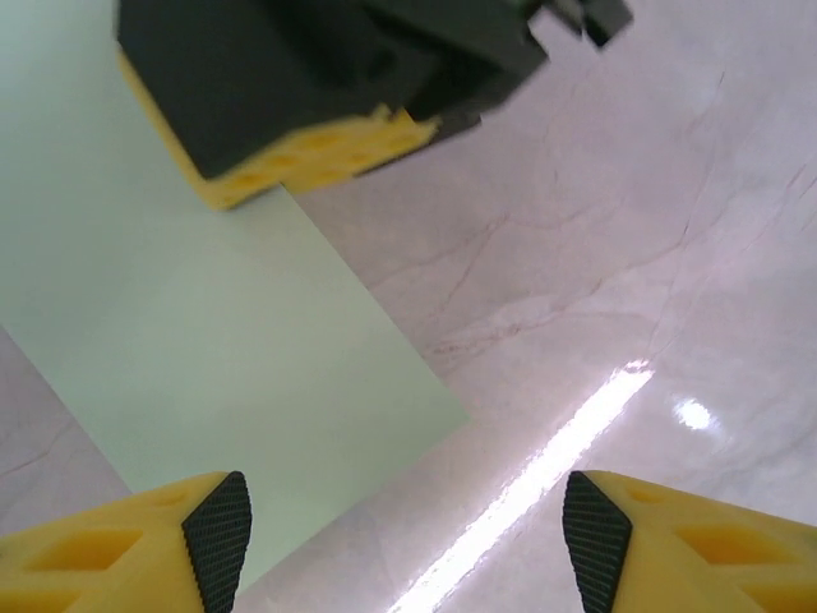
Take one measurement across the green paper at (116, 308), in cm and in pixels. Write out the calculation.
True span ≈ 7.9 cm
Edge pixels: (39, 371), (241, 208)
Span in the image = √((241 − 39)² + (371 − 208)²) = 260 px
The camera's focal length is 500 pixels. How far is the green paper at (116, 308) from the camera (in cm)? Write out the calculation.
Distance = focal length × true span ÷ span in the image = 500 × 7.9 ÷ 260 = 15.2 cm
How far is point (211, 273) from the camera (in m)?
0.15
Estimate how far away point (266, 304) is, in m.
0.15
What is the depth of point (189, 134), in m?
0.10
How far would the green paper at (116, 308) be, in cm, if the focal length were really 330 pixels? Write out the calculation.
Distance = focal length × true span ÷ span in the image = 330 × 7.9 ÷ 260 = 10.0 cm
